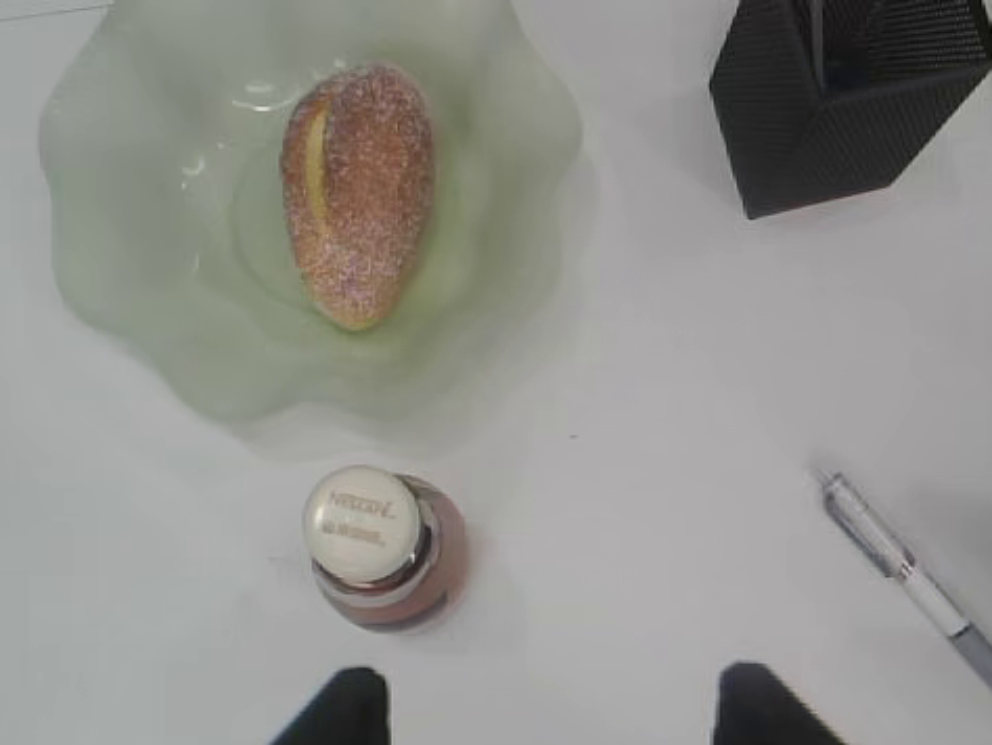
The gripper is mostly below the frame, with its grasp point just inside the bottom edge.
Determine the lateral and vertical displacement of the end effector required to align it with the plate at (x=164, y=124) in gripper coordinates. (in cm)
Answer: Left 16.8 centimeters, up 5.0 centimeters.
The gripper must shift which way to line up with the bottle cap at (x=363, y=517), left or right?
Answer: Left.
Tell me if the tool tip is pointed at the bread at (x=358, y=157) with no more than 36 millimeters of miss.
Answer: No.
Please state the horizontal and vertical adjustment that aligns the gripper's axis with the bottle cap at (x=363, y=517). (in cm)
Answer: Left 5.1 centimeters, down 4.3 centimeters.
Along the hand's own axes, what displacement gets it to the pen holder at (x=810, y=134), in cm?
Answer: Right 10.3 centimeters, up 4.9 centimeters, forward 32.3 centimeters.
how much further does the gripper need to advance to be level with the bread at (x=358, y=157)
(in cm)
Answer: 32.6 centimeters.
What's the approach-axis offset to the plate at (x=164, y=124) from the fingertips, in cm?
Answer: 37.8 centimeters.
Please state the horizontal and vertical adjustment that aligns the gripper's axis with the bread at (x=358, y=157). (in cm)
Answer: Left 7.4 centimeters, up 4.1 centimeters.
